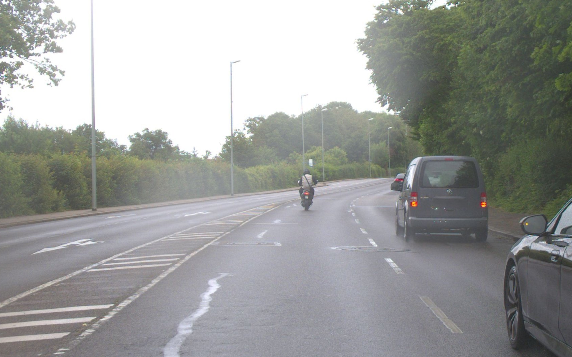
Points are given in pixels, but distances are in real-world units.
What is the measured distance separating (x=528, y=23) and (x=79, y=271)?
50.7 ft

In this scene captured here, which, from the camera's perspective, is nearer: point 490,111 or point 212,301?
point 212,301

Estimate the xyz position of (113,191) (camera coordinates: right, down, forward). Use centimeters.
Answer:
(-860, 63, 5749)

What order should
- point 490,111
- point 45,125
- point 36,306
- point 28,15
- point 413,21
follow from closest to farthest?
1. point 36,306
2. point 28,15
3. point 490,111
4. point 413,21
5. point 45,125

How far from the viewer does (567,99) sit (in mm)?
26910

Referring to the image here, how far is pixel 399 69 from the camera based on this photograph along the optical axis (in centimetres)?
5284

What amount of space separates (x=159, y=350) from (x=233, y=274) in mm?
6308

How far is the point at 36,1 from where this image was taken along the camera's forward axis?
120 feet

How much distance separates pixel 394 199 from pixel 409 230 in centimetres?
70

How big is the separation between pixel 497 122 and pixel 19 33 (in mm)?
18796

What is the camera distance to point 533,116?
31.8 metres

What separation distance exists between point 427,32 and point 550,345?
4298 cm

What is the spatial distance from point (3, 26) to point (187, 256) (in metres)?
19.1

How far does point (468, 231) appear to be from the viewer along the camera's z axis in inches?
1024

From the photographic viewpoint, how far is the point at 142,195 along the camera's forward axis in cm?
6251

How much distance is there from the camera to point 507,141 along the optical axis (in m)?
45.1

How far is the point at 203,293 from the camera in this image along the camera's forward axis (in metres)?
13.2

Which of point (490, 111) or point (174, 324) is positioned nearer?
point (174, 324)

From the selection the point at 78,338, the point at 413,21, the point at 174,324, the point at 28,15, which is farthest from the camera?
the point at 413,21

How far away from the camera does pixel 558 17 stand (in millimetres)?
24657

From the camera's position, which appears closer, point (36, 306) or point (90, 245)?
point (36, 306)

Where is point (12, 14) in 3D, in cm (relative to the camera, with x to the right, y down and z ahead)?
(-828, -493, 3499)

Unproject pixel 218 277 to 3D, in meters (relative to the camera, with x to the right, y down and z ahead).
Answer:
(-0.86, 1.26, 14.72)
